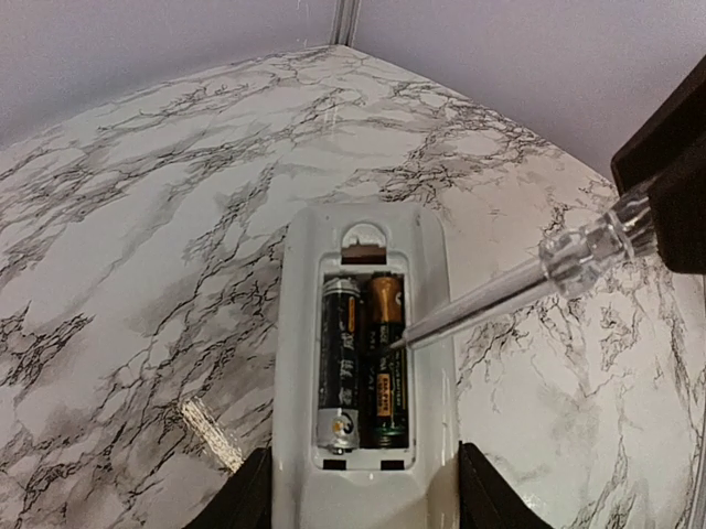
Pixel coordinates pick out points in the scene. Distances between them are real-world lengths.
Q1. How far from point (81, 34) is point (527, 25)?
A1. around 24.0 inches

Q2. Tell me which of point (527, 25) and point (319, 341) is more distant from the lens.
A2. point (527, 25)

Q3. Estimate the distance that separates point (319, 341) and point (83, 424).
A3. around 6.1 inches

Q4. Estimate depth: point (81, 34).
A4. around 11.9 inches

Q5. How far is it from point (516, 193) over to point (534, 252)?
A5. around 3.4 inches

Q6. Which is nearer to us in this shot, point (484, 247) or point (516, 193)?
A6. point (484, 247)

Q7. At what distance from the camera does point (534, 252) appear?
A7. around 11.4 inches

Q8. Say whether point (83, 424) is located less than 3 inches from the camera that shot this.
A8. no

